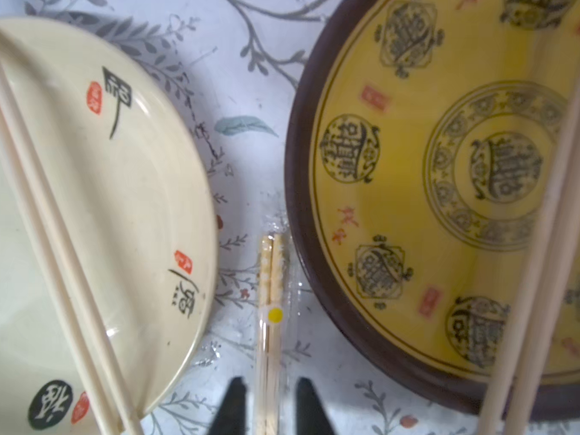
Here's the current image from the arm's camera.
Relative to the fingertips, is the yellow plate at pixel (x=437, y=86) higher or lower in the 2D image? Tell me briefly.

In the 2D image, the yellow plate at pixel (x=437, y=86) appears higher than the fingertips.

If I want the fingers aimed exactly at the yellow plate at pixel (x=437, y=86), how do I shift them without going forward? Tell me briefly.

Roughly 5.8 centimeters to the right and 8.6 centimeters up.

